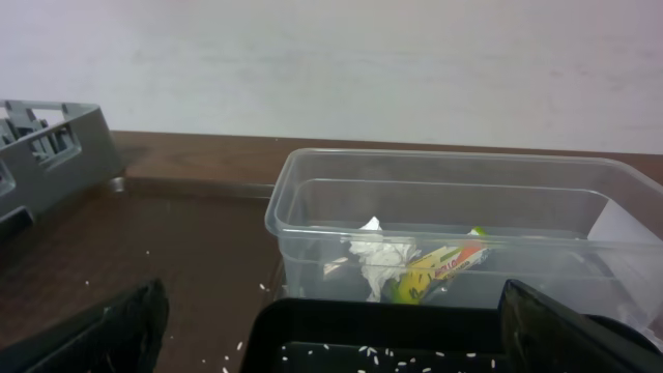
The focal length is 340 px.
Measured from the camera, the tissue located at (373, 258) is 0.244 meters away.
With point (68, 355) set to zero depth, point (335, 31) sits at 0.469 meters.
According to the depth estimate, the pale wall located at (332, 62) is 0.556 meters from the camera.
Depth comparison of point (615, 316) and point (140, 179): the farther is point (140, 179).
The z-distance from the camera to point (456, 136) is 0.590 meters.
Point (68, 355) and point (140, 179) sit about 0.460 meters from each other.
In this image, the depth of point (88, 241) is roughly 0.369 meters.
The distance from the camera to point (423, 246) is 0.235 meters.
